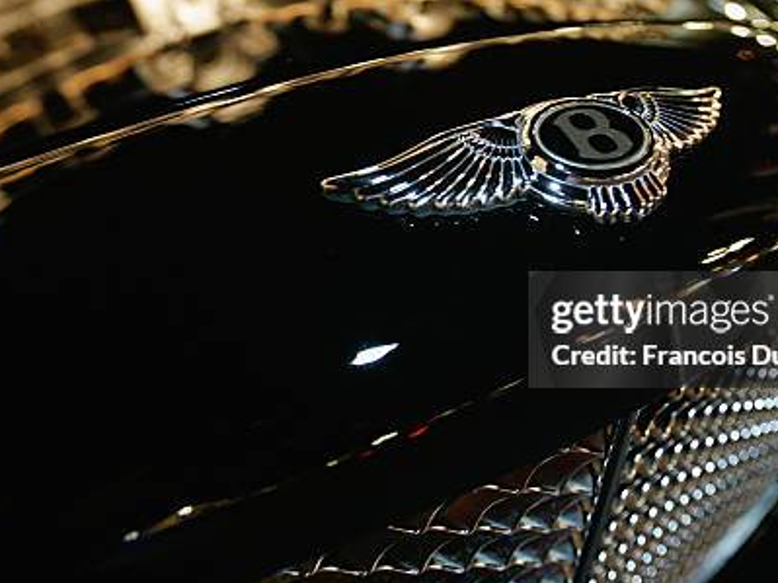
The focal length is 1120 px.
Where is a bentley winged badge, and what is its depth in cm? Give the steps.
Location: (544, 156)
Edges: (326, 192), (712, 129)
Size in the image = √((712 - 326)² + (192 - 129)²) = 391 px
Physical size ≈ 18.2 cm
Distance = focal length × physical size / size in the image = 1120 × 18.2 / 391 = 52.1 cm
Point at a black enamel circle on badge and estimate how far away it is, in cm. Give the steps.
Location: (589, 137)
Edges: (531, 129), (648, 143)
Size in the image = √((648 - 531)² + (143 - 129)²) = 118 px
Physical size ≈ 5.6 cm
Distance = focal length × physical size / size in the image = 1120 × 5.6 / 118 = 53.2 cm
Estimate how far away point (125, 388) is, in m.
0.43
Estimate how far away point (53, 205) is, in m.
0.49
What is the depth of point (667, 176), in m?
0.53
